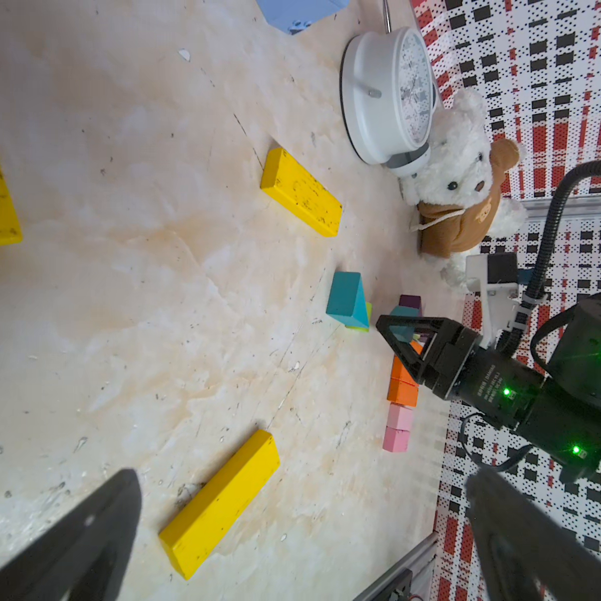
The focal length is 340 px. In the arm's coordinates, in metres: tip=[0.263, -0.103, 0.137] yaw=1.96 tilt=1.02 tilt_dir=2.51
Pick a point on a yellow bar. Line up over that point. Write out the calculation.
Yellow bar: pixel (193, 535)
Spot straight below the gripper: (100, 405)
Error right in the picture ≈ 0.048 m
Error up in the picture ≈ -0.084 m
Picture right, in the arm's axes = (cos(yaw), sin(yaw)) = (cos(1.96), sin(1.96)) = (-0.379, 0.925)
Picture up, in the arm's axes = (-sin(yaw), cos(yaw)) = (-0.925, -0.379)
Move = error right · picture right + error up · picture up = 0.048 · (-0.379, 0.925) + (-0.084) · (-0.925, -0.379) = (0.060, 0.076) m
New position = tip + move = (0.263, -0.103) + (0.060, 0.076) = (0.323, -0.027) m
Distance to move = √(0.060² + 0.076²) = 0.097 m
Lined up already (within 0.02 m)? 0.097 ≥ 0.02, so no
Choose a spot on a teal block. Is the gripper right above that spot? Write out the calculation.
Teal block: pixel (346, 307)
Spot straight below the gripper: (100, 405)
Error right in the picture ≈ 0.203 m
Error up in the picture ≈ 0.040 m
Picture right, in the arm's axes = (cos(yaw), sin(yaw)) = (cos(1.96), sin(1.96)) = (-0.379, 0.925)
Picture up, in the arm's axes = (-sin(yaw), cos(yaw)) = (-0.925, -0.379)
Move = error right · picture right + error up · picture up = 0.203 · (-0.379, 0.925) + 0.040 · (-0.925, -0.379) = (-0.114, 0.173) m
New position = tip + move = (0.263, -0.103) + (-0.114, 0.173) = (0.149, 0.070) m
Distance to move = √((-0.114)² + 0.173²) = 0.207 m
Lined up (within 0.02 m)? 0.207 ≥ 0.02, so no
